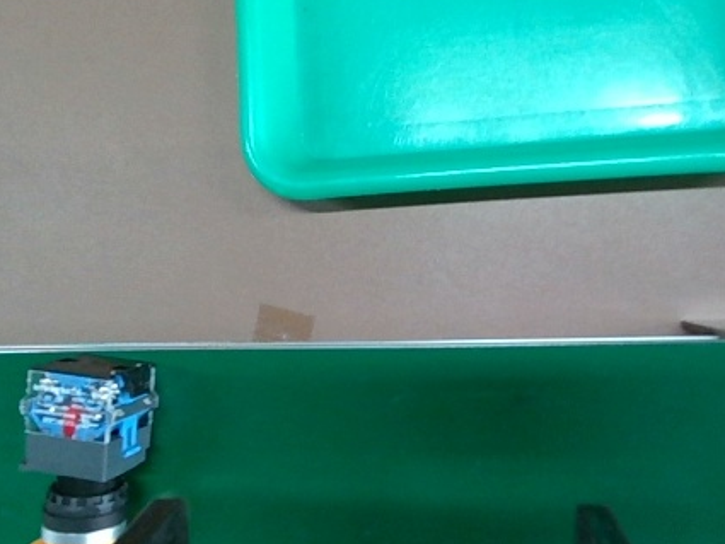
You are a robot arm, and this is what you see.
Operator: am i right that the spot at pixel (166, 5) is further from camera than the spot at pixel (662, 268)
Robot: yes
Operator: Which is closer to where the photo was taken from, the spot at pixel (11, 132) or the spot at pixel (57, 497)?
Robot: spot at pixel (57, 497)
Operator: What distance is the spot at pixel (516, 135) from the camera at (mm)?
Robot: 299
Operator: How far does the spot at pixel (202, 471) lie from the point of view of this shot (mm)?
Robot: 264
